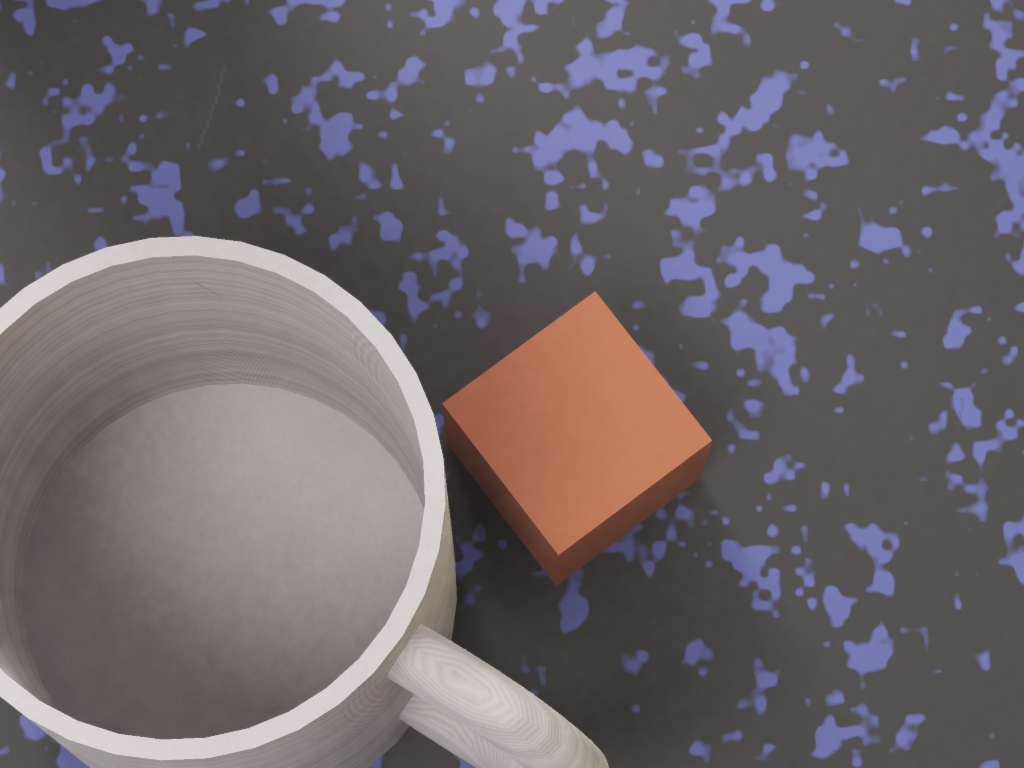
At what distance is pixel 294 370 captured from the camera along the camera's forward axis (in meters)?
0.547

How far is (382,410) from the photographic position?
1.730 feet

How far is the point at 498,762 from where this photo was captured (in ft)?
1.729

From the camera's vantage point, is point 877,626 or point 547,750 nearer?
point 547,750

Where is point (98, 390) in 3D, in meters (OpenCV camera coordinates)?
(-0.070, 0.001, 0.542)

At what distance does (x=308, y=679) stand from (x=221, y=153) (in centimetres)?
9.8

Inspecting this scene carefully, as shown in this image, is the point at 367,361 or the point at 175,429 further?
the point at 175,429

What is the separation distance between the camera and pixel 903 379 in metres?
0.571

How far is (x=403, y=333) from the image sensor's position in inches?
22.56

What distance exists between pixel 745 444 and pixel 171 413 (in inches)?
4.02

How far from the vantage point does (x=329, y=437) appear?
1.852 ft

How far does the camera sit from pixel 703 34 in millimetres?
585

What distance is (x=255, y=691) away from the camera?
21.84 inches

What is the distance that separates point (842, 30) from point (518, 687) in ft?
0.535

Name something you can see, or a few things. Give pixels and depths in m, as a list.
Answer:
- cube [575, 438]: 0.535 m

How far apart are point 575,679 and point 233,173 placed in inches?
4.37

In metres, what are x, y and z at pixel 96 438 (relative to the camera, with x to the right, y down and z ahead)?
(-0.073, 0.010, 0.565)

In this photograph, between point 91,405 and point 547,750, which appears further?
point 91,405
